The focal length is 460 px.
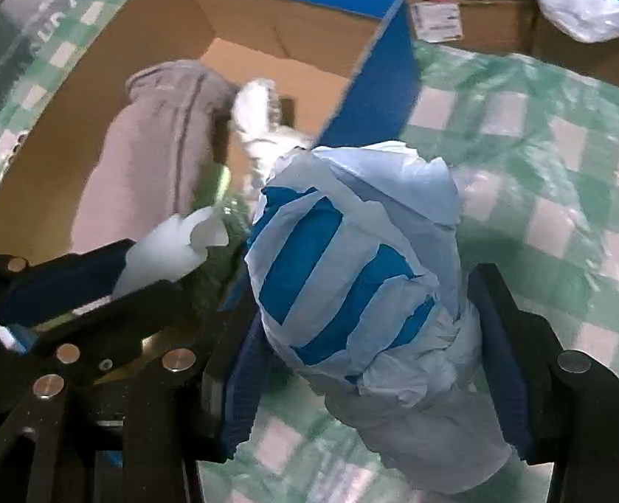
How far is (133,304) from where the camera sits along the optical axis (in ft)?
0.439

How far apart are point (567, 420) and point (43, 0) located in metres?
0.703

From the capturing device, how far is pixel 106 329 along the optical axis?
12.6cm

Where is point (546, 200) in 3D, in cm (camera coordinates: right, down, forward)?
(15.7, -2.9, 27.4)

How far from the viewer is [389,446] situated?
0.104 metres

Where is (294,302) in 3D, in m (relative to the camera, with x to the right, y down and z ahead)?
(-0.003, 0.010, 0.086)

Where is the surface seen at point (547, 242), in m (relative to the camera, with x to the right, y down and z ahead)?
(0.154, -0.001, 0.270)

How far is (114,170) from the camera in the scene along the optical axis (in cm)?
30.3

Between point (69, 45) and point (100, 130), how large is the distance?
24.7 centimetres

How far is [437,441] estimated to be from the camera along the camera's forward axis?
102mm

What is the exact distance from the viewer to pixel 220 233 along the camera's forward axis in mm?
150

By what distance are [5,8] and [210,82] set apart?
1.323ft

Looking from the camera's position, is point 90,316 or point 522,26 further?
point 522,26

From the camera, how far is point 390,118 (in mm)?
290

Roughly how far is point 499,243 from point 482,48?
518 mm

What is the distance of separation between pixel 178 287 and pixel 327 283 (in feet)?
0.266

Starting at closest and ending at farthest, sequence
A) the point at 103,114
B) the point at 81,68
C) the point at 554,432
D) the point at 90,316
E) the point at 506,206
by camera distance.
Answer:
the point at 554,432, the point at 90,316, the point at 506,206, the point at 81,68, the point at 103,114

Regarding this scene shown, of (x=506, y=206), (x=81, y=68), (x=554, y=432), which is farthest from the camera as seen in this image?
(x=81, y=68)

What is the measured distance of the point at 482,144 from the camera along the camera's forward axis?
28.7cm

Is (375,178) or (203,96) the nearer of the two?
(375,178)

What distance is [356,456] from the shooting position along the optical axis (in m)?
0.261

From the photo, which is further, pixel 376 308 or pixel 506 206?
pixel 506 206

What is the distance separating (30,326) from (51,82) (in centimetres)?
47.4
